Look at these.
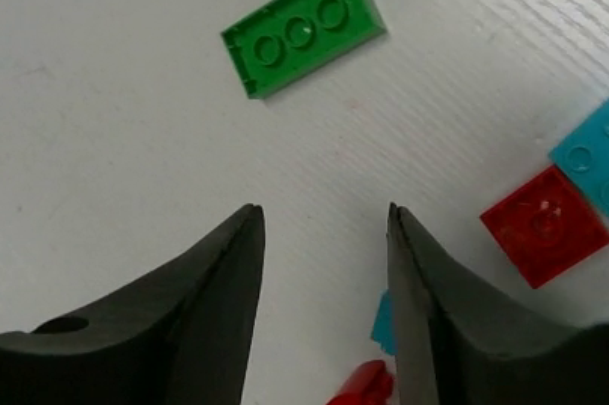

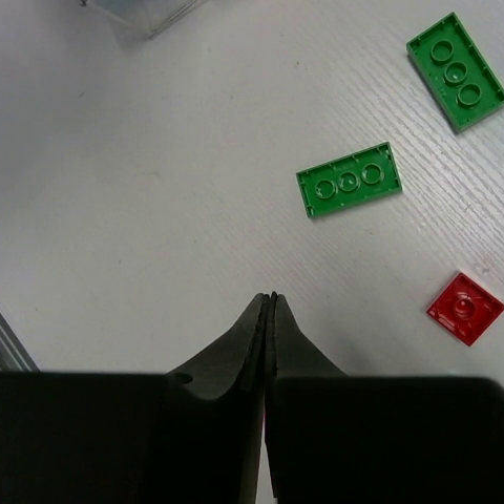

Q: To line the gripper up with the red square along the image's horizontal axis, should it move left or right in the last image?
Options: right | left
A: right
